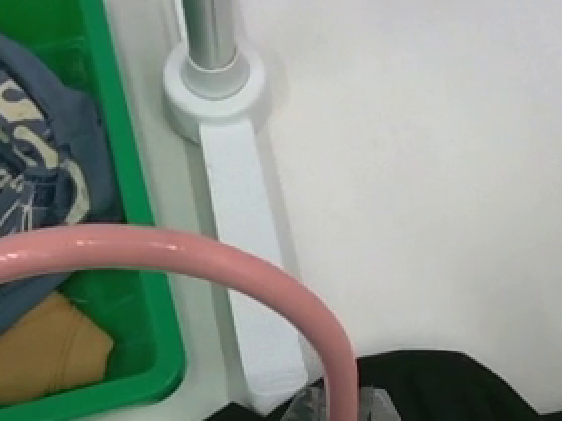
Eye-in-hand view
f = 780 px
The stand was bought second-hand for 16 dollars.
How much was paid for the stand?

The stand cost 16 dollars.

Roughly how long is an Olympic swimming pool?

50 metres

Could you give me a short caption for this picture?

Folded fabric beside a white stand

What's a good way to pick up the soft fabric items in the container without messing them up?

Lift gently from underneath

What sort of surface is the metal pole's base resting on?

It is resting on a plain, smooth white surface.

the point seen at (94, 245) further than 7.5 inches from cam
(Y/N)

N.

